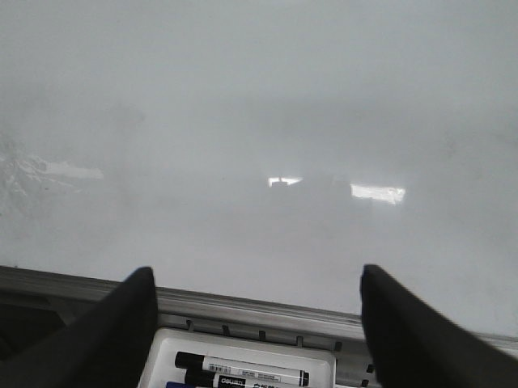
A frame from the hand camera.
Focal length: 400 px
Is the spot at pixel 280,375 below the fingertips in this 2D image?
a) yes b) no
a)
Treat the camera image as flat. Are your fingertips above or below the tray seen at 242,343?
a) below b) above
b)
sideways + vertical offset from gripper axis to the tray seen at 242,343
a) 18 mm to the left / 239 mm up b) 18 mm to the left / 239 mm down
b)
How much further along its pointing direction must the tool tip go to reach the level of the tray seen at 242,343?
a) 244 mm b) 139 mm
a)
